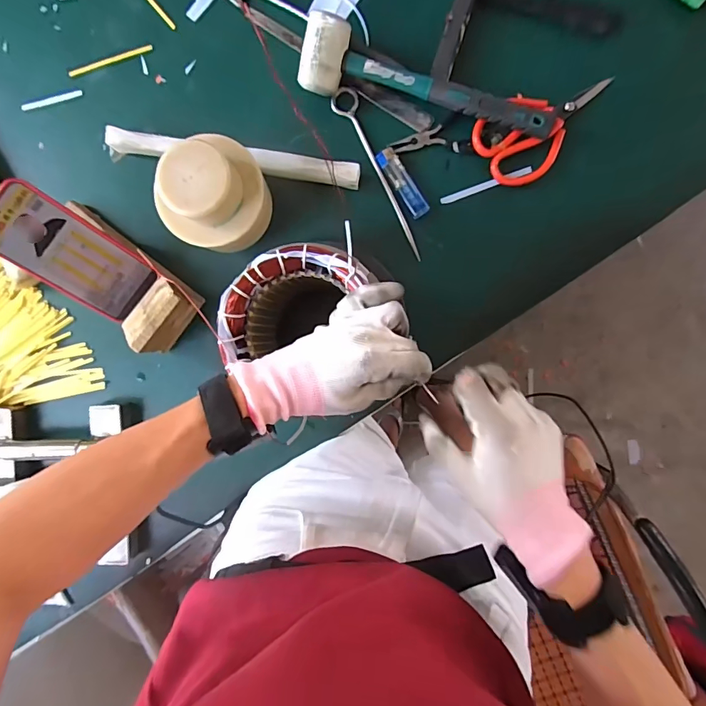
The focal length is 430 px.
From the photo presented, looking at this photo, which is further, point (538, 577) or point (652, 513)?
point (652, 513)

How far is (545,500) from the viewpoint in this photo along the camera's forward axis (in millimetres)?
315

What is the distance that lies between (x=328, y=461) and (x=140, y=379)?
0.867ft

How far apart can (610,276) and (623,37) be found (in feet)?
2.70

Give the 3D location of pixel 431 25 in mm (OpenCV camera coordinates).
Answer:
(94, -393, 519)

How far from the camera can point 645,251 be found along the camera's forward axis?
114.9 cm

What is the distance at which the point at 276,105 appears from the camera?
0.52m

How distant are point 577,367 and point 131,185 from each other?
1.17m

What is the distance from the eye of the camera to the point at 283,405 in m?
0.33

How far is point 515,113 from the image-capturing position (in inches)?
18.27

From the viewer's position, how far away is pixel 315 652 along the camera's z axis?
222mm

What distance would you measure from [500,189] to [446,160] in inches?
2.81

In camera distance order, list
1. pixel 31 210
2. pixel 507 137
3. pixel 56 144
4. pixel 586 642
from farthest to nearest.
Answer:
1. pixel 56 144
2. pixel 507 137
3. pixel 31 210
4. pixel 586 642

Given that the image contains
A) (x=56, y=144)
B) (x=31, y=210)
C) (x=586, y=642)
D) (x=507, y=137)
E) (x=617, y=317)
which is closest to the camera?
(x=586, y=642)

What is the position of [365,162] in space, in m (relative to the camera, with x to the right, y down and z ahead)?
(0.015, -0.222, 0.504)

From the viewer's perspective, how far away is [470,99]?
47.0 cm

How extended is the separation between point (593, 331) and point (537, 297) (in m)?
0.82

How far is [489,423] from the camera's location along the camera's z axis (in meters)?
0.31

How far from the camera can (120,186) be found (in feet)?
1.76

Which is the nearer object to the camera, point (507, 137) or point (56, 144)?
point (507, 137)

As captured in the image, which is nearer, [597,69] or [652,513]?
[597,69]

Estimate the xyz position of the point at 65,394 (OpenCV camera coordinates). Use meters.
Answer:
(-0.364, 0.053, 0.549)

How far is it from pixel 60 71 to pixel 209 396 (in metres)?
0.51
